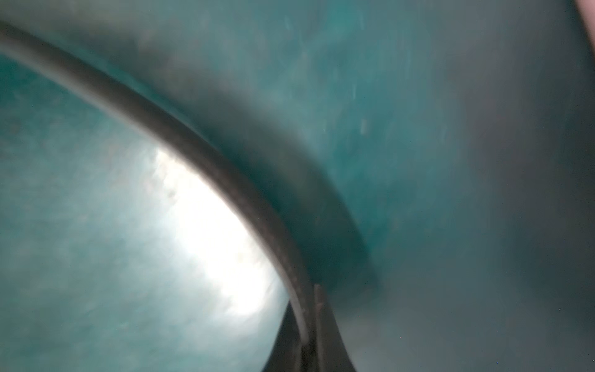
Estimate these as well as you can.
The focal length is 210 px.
Tell me the sideways offset of the belt relative to the end effector. Report lengths in centimeters. Format: JSON Count right as positive.
Answer: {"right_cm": 0.3}
Estimate depth: the belt. Report lengths in centimeters. Format: JSON
Answer: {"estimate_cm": 6.5}
